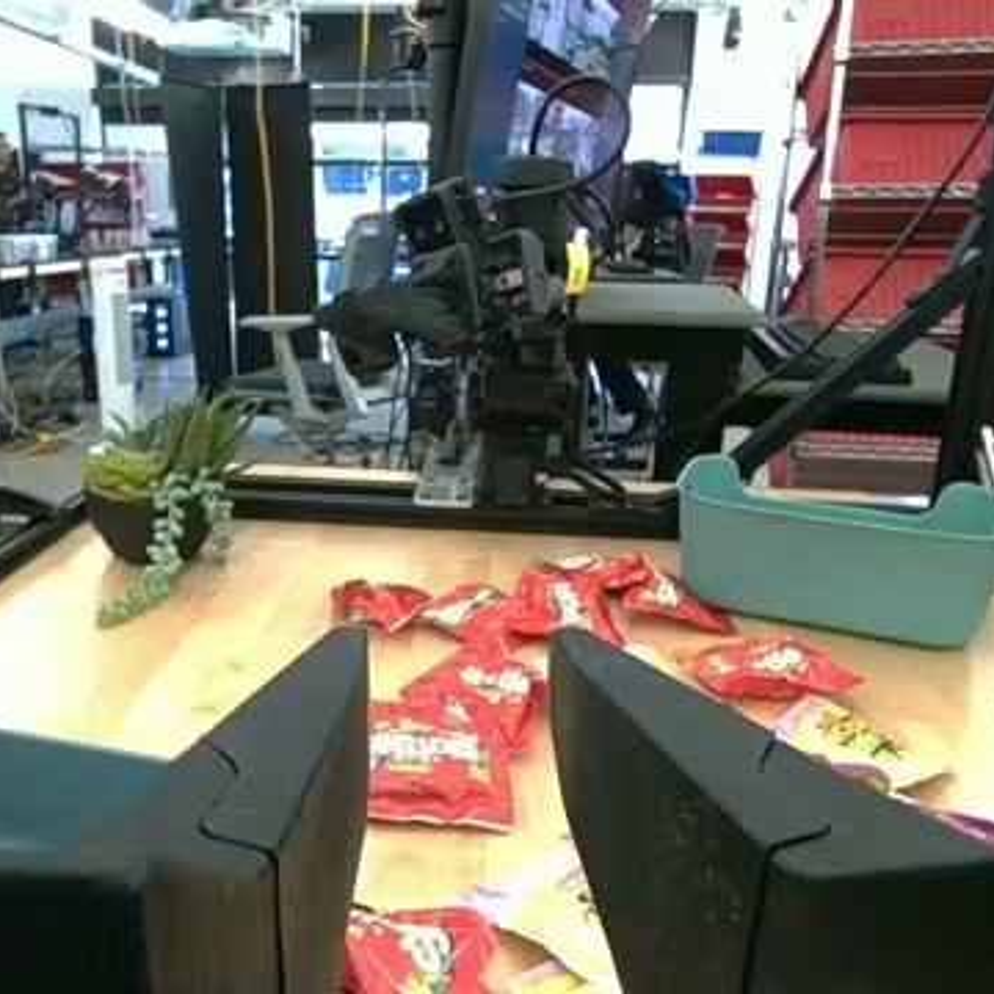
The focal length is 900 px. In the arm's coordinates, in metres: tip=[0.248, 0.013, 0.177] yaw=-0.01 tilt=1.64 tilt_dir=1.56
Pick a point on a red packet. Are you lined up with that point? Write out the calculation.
Red packet: pixel (440, 763)
Where the gripper would land if it went straight down: below the picture
Error right in the picture ≈ 0.008 m
Error up in the picture ≈ 0.250 m
Picture right, in the arm's axes = (cos(yaw), sin(yaw)) = (cos(-0.01), sin(-0.01)) = (1.000, -0.010)
Picture up, in the arm's axes = (-sin(yaw), cos(yaw)) = (0.010, 1.000)
Move = error right * picture right + error up * picture up = 0.008 * (1.000, -0.010) + 0.250 * (0.010, 1.000) = (0.011, 0.250) m
Target = tip + move = (0.248, 0.013) + (0.011, 0.250) = (0.259, 0.263) m
Length of the move = sqrt(0.011^2 + 0.250^2) = 0.250 m
Lined up (within 0.02 m)? 0.250 >= 0.02, so no
